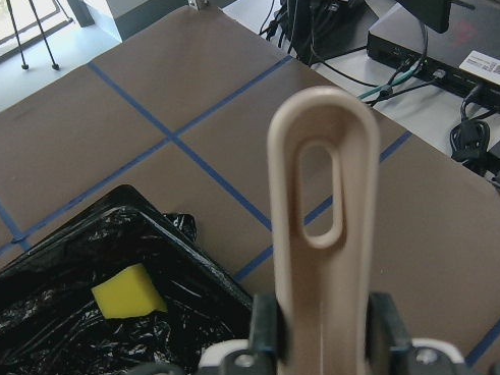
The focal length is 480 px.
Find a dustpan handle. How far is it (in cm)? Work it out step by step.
Pixel: (321, 270)
Edge pixels: (275, 265), (369, 265)
Size in pixels = 369 - 275 = 94 px
True size ≈ 2.9 cm
Depth = focal length * true size / size in pixels = 480 * 2.9 / 94 = 14.8 cm
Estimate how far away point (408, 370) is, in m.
0.109
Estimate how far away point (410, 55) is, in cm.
77.7
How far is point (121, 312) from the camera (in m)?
0.496
